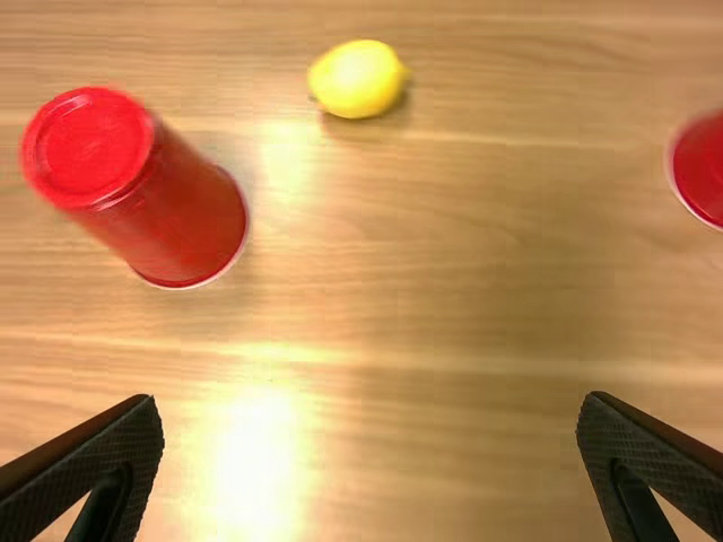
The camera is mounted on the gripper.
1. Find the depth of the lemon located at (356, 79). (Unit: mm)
293
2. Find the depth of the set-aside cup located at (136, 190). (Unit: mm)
206
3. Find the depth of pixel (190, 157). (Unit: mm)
239
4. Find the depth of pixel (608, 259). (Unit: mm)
307
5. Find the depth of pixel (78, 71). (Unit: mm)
339
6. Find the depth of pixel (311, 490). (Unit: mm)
275
